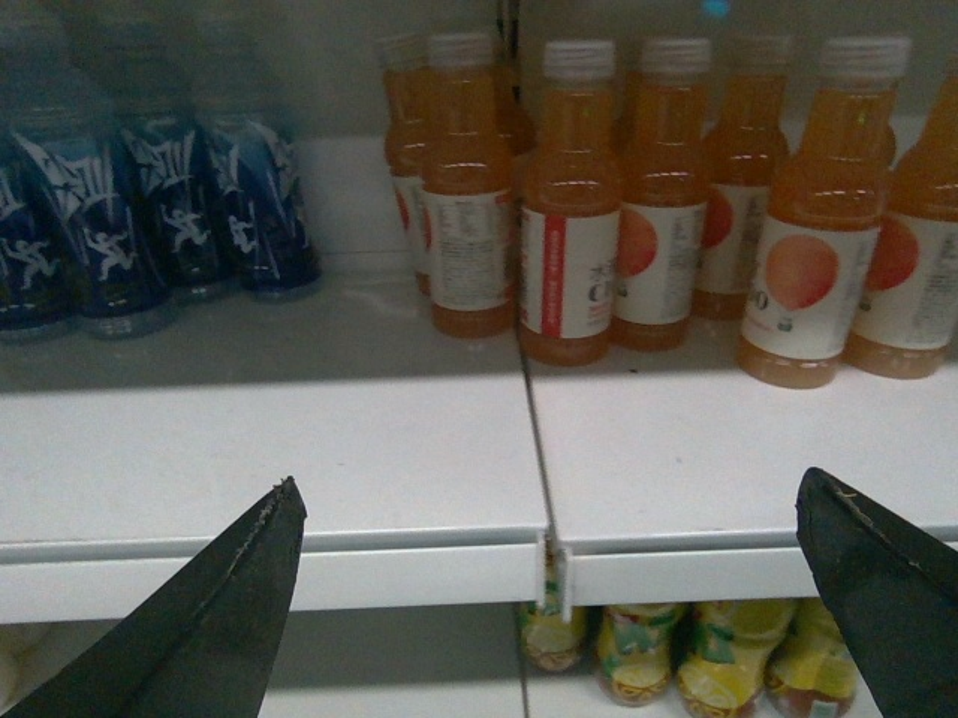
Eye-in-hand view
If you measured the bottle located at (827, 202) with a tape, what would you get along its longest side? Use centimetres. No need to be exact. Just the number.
20
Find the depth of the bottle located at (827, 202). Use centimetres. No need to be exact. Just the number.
33
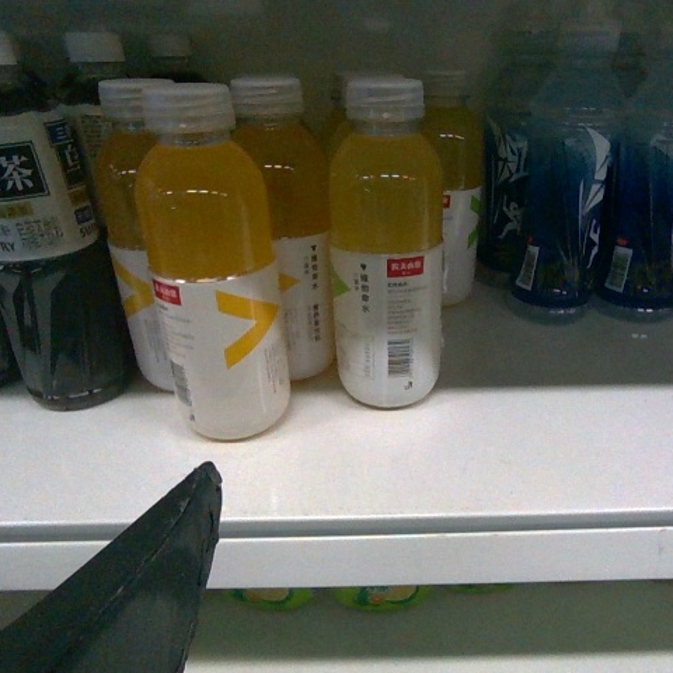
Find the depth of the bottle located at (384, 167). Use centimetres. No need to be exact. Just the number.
29
